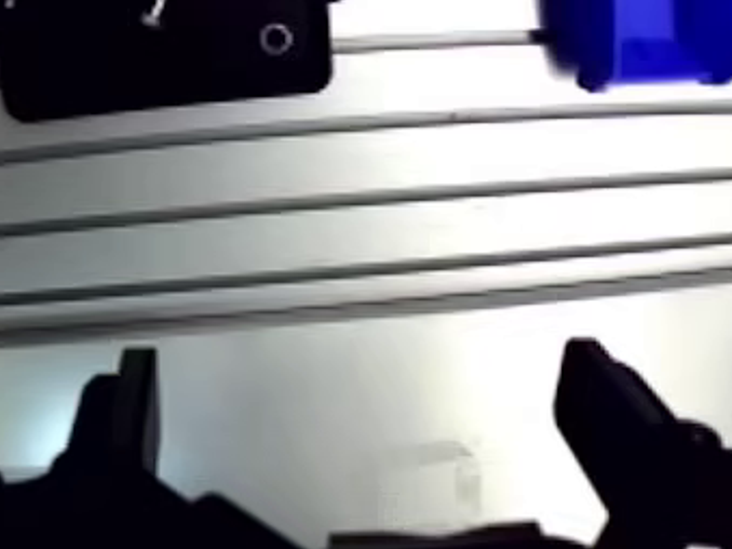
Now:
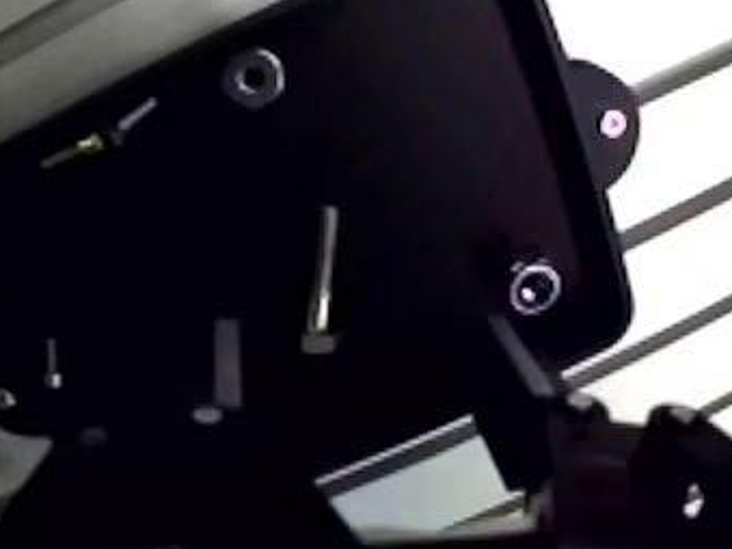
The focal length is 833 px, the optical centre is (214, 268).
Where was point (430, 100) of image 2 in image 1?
out of view
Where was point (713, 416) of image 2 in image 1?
[390, 204]
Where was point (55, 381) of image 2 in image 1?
[9, 4]
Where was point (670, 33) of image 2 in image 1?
out of view
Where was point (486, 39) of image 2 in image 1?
out of view
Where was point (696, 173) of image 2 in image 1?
[395, 22]
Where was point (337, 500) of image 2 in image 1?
[133, 154]
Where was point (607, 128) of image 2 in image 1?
out of view
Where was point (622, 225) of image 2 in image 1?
[342, 34]
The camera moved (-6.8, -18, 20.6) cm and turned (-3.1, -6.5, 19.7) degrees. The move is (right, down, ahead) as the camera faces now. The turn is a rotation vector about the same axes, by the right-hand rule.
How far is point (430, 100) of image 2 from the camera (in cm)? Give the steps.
In image 1: out of view, so can't triangulate
Depth: about 23.8 cm
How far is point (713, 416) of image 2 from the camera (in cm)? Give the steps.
In image 1: (390, 204)
Lens distortion: too large to triangulate
Depth: about 30.7 cm
